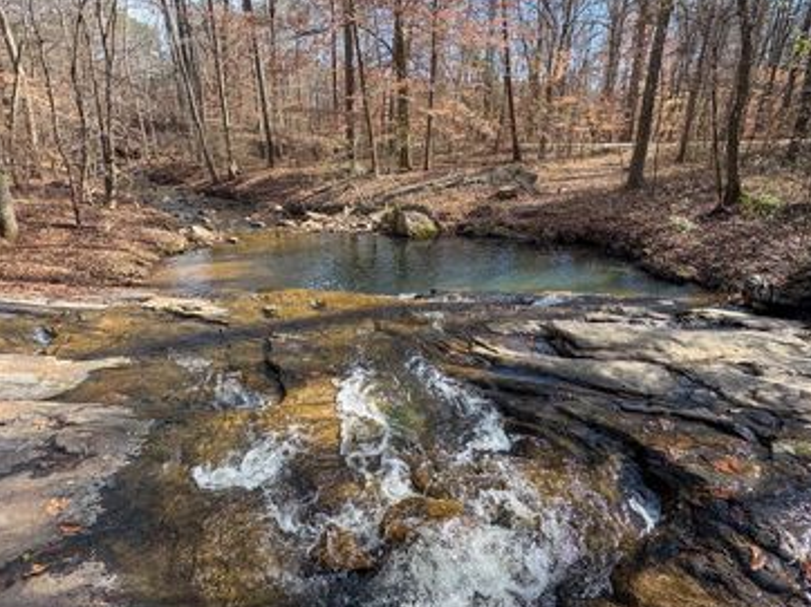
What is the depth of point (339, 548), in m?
3.123
